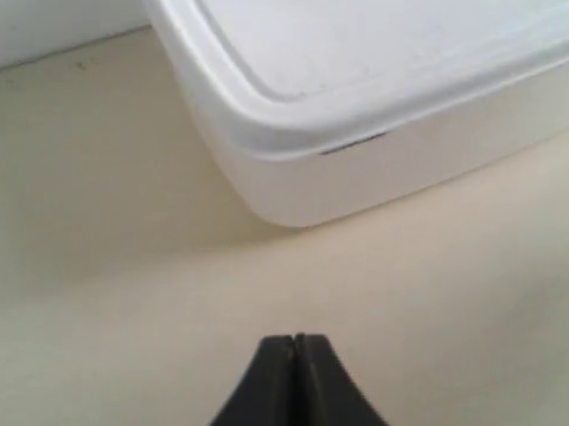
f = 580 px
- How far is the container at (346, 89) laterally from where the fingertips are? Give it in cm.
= 1.5 right
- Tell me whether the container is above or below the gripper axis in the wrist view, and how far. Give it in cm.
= 4.9 up
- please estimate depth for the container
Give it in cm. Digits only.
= 16.5
